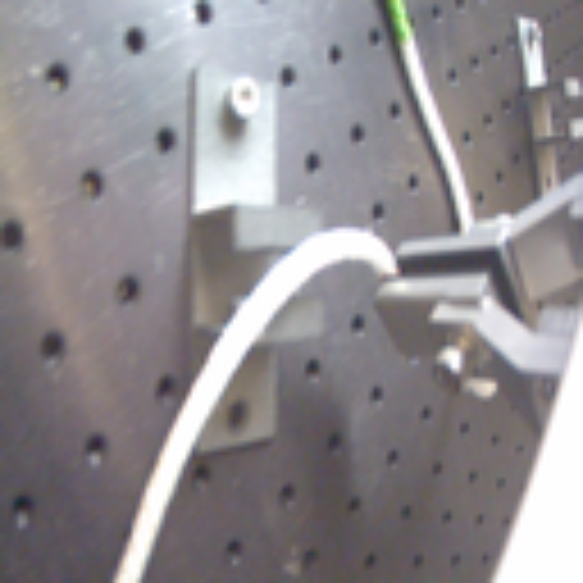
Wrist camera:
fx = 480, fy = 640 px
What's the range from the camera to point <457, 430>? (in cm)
22.0 cm
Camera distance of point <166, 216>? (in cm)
13.1 cm
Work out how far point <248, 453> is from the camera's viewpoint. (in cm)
14.9 cm
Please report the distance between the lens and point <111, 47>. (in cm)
11.9 cm
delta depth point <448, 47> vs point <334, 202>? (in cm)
4.3 cm
